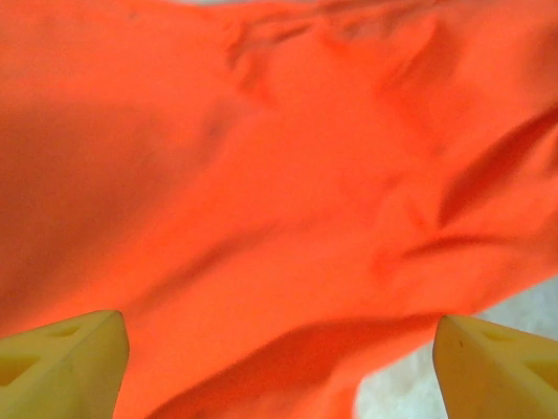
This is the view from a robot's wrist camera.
Fingertips to the red-orange fabric at (286, 180): how far? No need to be exact. Tell me briefly.
The gap between the jaw tips and the red-orange fabric at (286, 180) is about 19 centimetres.

